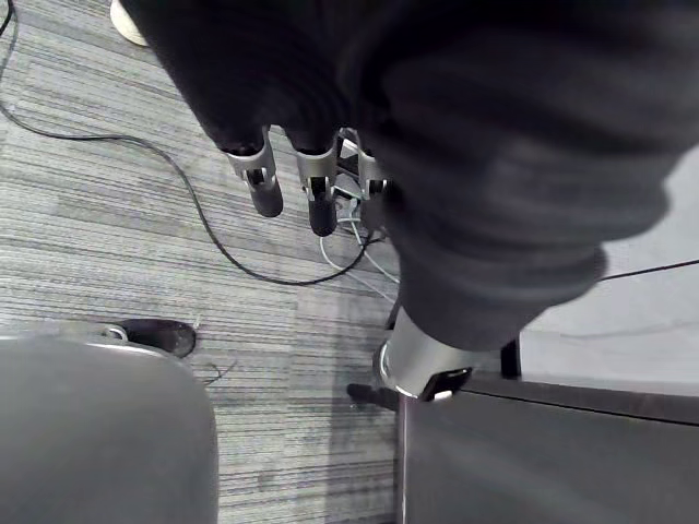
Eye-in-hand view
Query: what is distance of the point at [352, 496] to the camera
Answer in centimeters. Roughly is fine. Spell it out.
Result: sixty-five centimetres
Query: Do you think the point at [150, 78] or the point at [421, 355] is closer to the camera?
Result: the point at [421, 355]
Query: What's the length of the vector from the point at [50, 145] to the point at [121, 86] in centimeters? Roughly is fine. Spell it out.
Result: sixteen centimetres
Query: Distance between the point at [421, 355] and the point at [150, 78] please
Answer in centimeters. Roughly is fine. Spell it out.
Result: seventy-four centimetres
